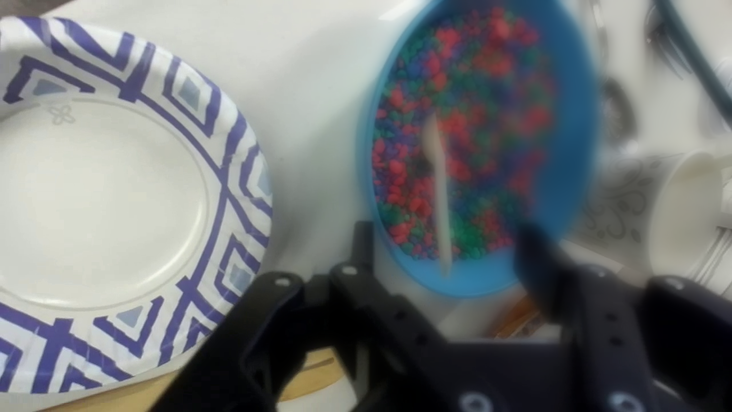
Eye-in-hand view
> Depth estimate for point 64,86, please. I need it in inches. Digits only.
6.9
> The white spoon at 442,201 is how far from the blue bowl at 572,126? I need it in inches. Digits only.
4.5
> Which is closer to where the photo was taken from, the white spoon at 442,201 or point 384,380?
point 384,380
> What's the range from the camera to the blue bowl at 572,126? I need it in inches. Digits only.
11.0
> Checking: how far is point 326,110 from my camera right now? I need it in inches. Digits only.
9.6
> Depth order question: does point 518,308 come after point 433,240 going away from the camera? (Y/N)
Y
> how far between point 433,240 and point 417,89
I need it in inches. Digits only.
3.7
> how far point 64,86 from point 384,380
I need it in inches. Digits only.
7.1
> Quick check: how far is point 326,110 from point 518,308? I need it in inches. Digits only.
8.6
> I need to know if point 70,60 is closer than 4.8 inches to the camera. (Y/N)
N
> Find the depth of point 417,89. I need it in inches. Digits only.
8.8
